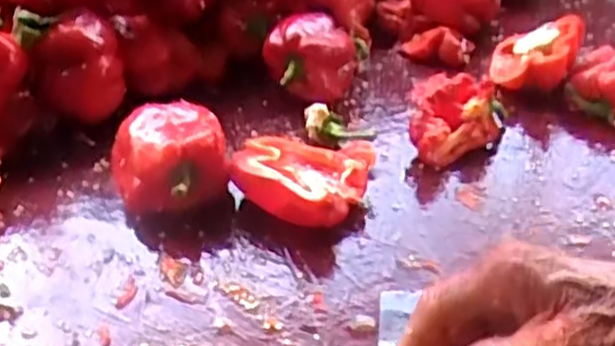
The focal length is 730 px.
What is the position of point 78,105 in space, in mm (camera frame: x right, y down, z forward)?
(-236, -69, 755)

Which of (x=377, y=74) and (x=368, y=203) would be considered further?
(x=377, y=74)

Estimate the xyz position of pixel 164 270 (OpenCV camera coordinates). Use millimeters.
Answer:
(-120, 82, 616)

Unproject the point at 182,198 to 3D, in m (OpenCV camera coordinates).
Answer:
(-0.111, 0.022, 0.645)

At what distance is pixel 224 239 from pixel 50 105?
259 millimetres

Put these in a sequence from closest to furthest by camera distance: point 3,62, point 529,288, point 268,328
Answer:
point 529,288 < point 268,328 < point 3,62

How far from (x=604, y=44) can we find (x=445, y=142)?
256mm

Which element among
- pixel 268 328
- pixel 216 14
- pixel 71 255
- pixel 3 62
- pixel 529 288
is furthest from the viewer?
pixel 216 14

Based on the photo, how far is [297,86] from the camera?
779 millimetres

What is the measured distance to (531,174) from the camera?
0.679 metres

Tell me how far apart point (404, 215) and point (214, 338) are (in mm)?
203

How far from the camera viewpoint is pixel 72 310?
59.1 centimetres

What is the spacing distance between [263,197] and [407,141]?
0.168 meters

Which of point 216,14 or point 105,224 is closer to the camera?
point 105,224

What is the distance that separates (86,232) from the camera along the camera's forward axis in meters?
0.657

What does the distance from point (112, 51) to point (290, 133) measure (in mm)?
205

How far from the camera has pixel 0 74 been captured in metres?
0.712

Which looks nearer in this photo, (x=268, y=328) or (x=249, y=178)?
(x=268, y=328)

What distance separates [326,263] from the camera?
622mm

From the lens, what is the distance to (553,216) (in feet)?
2.098

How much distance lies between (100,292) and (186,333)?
8.8cm

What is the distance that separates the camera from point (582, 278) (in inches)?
12.83

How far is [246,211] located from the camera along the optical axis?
67.4 cm
